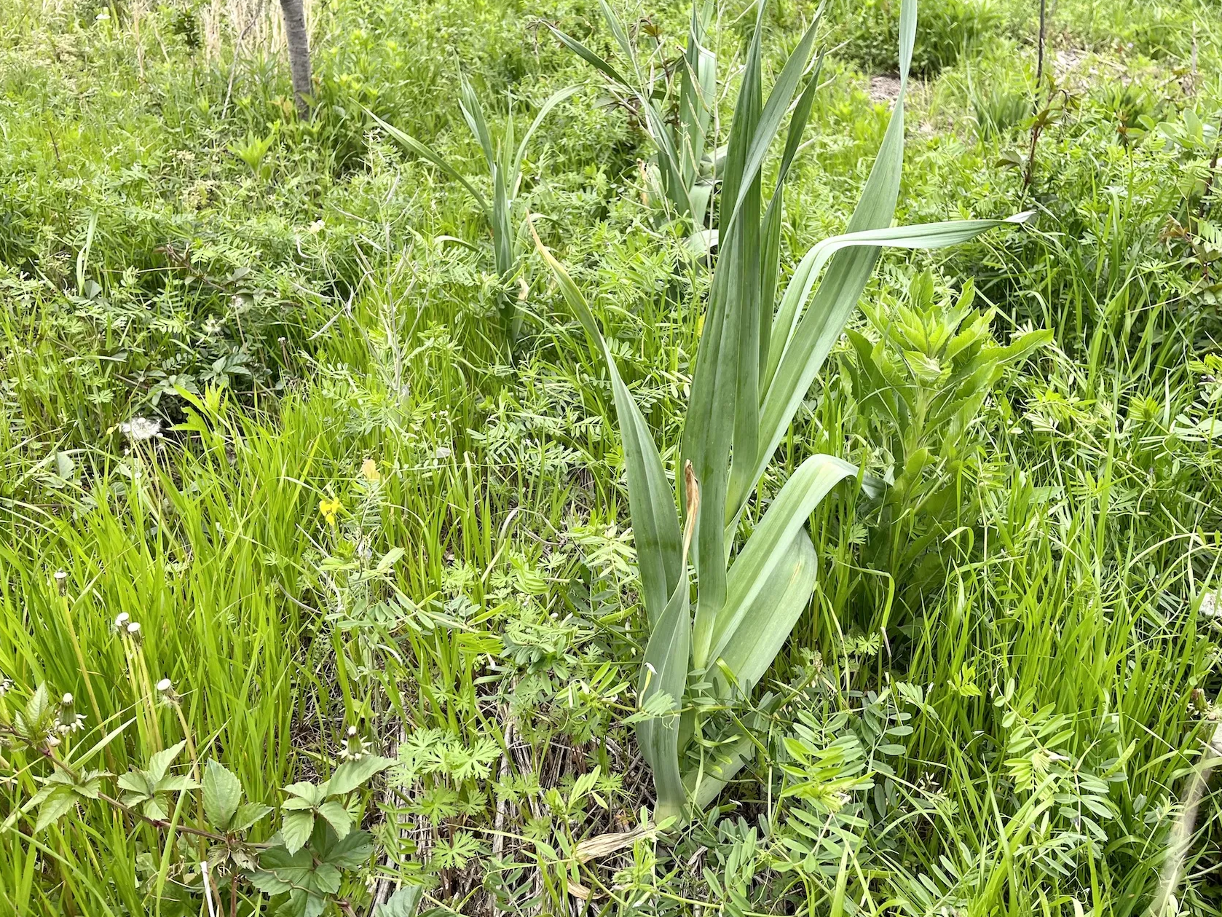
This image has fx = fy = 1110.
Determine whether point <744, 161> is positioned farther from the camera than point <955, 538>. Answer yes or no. No.
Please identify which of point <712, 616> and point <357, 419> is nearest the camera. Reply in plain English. point <712, 616>
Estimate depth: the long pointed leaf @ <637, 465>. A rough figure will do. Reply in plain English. Depth: 1.01 meters.
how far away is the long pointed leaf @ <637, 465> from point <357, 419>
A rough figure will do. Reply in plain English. That's roughly 0.52 meters.
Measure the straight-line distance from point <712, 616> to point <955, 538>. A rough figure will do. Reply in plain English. 0.31 meters
